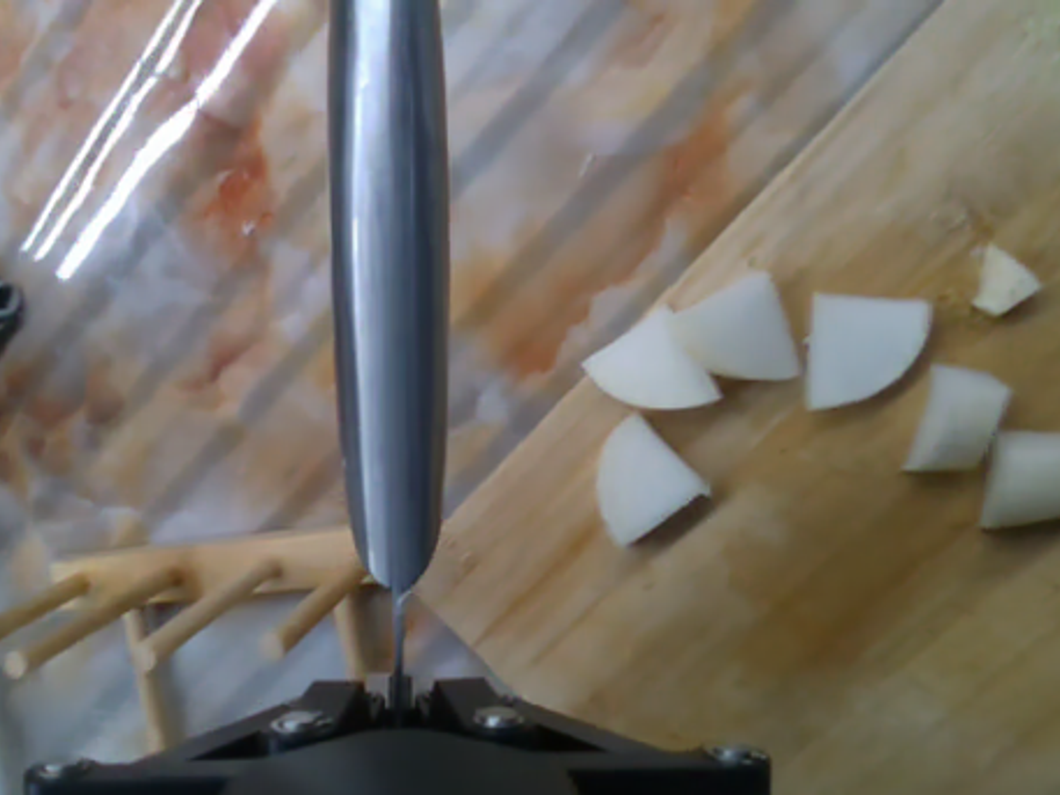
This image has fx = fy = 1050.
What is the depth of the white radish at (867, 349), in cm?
31.5
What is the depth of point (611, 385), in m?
0.34
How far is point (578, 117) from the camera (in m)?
0.36
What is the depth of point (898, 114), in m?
0.32
